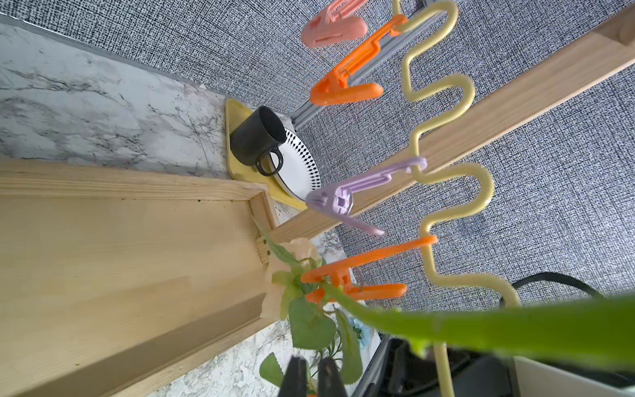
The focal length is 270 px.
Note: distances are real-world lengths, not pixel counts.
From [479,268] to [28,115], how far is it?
89.6 cm

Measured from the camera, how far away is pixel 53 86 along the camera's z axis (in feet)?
1.115

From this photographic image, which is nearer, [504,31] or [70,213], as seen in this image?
[70,213]

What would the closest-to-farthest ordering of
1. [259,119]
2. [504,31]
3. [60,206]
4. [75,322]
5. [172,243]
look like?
1. [75,322]
2. [60,206]
3. [172,243]
4. [259,119]
5. [504,31]

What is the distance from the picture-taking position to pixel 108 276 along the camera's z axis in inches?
11.84

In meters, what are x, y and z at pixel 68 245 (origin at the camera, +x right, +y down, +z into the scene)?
(-0.273, 0.048, 0.282)

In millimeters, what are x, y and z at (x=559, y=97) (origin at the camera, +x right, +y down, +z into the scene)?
(256, -99, 305)

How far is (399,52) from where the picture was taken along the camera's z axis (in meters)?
0.779

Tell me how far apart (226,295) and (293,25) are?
532 millimetres

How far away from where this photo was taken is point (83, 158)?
1.095 ft

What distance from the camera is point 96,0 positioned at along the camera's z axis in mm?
388

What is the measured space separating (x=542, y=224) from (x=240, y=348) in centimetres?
70.9

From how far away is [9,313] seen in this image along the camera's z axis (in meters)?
0.228

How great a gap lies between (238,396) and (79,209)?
1.019ft

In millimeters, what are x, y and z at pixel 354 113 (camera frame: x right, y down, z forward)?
(111, -238, 844)

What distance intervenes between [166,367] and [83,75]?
1.263 feet

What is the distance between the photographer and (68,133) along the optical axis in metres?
0.332

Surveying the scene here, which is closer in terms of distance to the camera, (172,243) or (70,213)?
(70,213)

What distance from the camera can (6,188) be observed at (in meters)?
0.247

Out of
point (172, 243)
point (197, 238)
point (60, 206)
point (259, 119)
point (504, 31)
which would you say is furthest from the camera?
point (504, 31)

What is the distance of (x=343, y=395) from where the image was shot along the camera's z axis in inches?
2.84

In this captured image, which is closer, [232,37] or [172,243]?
[172,243]

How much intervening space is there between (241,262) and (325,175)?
0.491 meters
